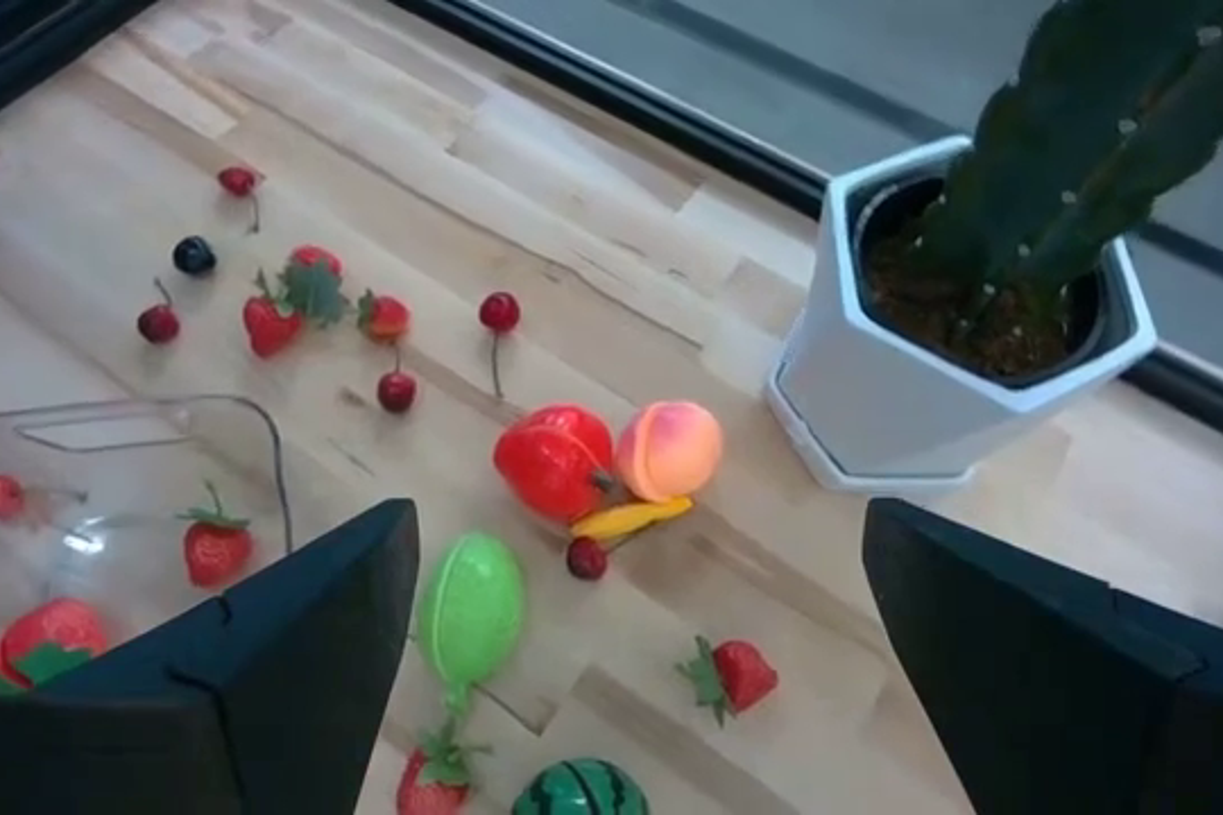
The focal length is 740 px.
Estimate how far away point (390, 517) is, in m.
0.10
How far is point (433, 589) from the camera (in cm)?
34.6
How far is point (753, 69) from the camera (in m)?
1.84
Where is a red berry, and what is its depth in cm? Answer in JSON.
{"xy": [587, 562], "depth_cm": 38.0}
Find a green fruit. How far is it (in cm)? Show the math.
Location: (472, 603)
Edges: (439, 679), (505, 547)
Size in the image = sqrt((505 - 439)^2 + (679 - 547)^2) = 148 px
Physical size: about 6.7 cm
Distance = focal length * physical size / size in the image = 740 * 6.7 / 148 = 33.5 cm
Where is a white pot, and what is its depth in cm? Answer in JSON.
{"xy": [895, 419], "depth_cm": 33.4}
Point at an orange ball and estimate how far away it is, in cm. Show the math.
Location: (669, 449)
Edges: (617, 451), (721, 451)
Size in the image = 721 - 617 = 104 px
Physical size: about 5.5 cm
Distance = focal length * physical size / size in the image = 740 * 5.5 / 104 = 39.1 cm
